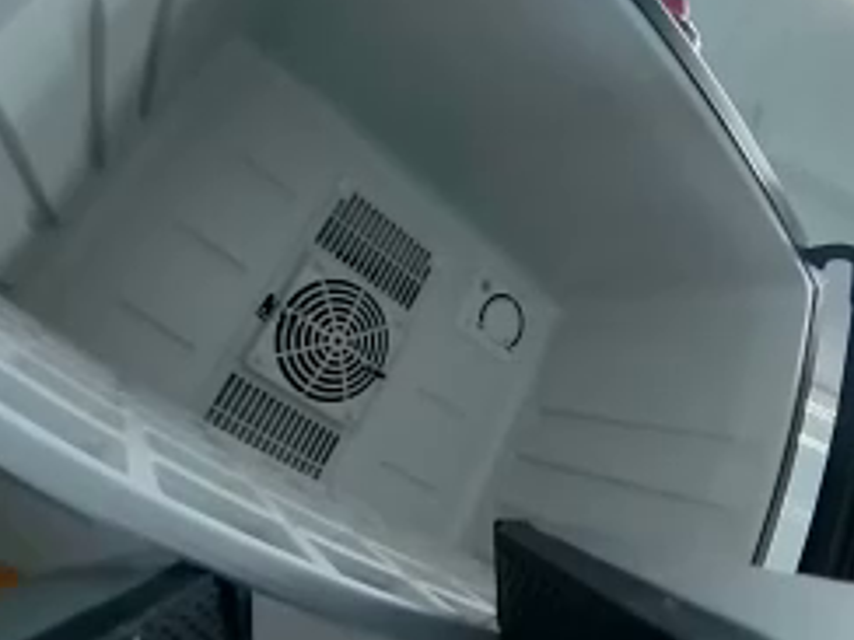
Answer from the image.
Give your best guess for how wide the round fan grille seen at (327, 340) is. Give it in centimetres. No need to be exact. Approx. 8 centimetres.
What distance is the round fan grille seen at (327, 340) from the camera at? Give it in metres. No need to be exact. Approx. 0.33 metres.
